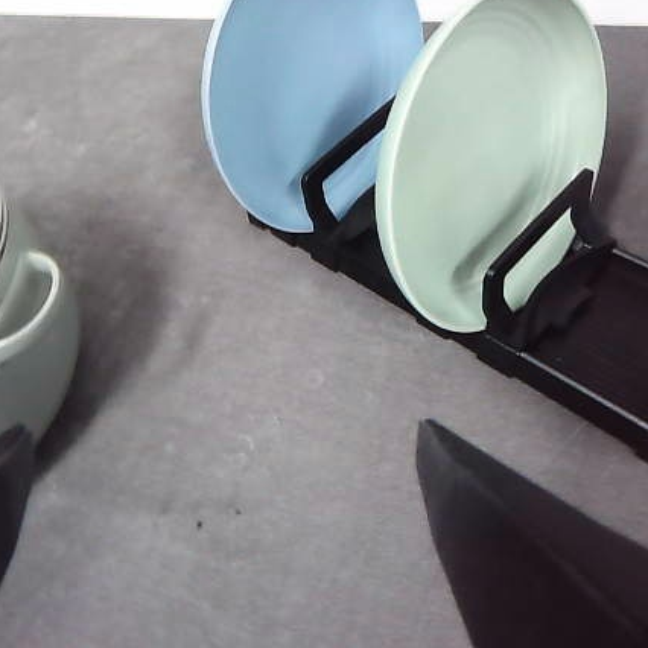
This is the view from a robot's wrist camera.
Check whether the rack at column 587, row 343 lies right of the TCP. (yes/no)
yes
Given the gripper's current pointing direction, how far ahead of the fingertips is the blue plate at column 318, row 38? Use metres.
about 0.413 m
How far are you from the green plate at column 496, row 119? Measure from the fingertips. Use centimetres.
about 36.1 cm
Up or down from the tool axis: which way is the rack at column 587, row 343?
down
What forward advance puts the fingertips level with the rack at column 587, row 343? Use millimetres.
about 279 mm
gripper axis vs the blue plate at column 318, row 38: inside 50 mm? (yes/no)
no
